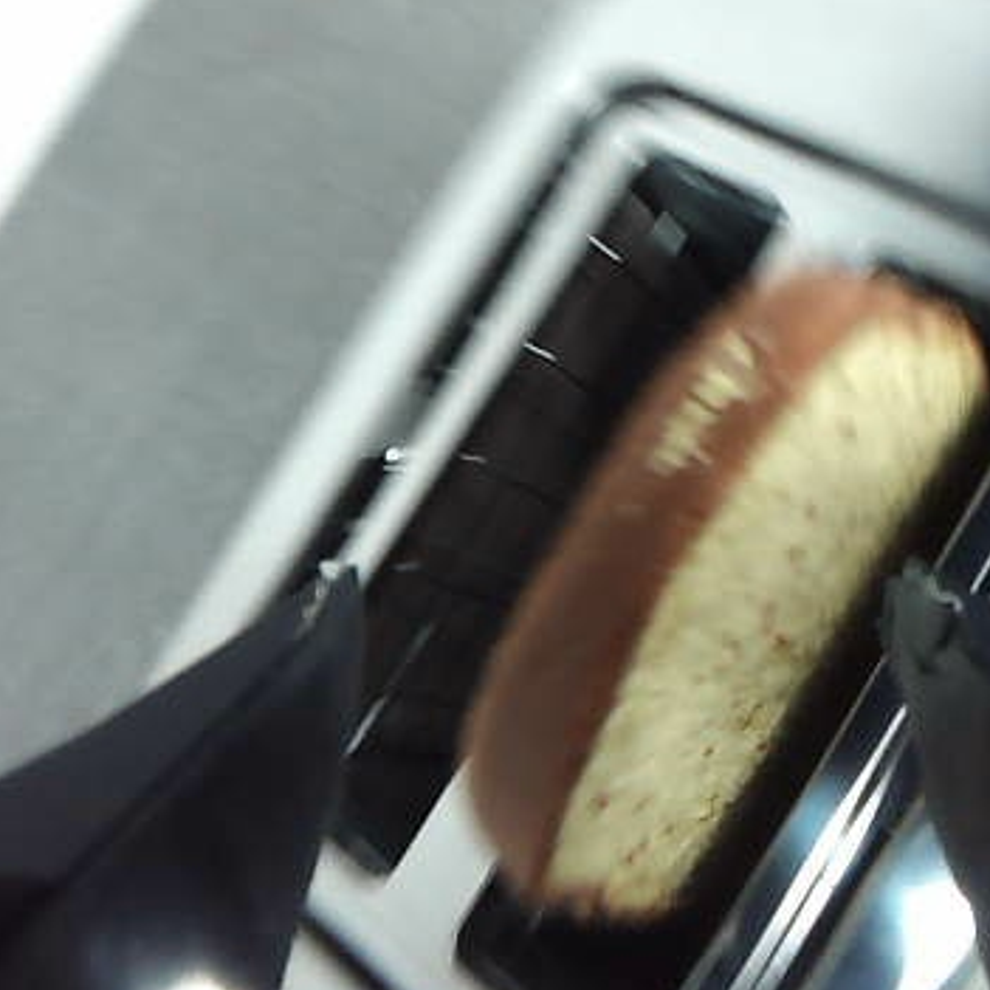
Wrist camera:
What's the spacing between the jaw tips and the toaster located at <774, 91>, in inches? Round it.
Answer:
5 inches
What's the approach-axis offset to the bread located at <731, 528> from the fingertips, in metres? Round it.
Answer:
0.04 metres
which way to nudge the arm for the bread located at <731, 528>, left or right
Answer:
right
